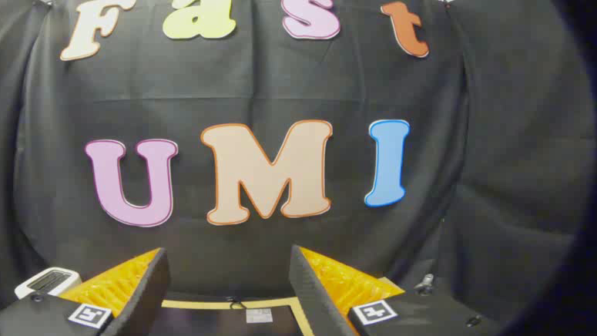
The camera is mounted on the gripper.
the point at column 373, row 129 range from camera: 75.1 centimeters.
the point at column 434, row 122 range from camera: 83.1 centimeters.
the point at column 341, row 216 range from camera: 75.5 centimeters.
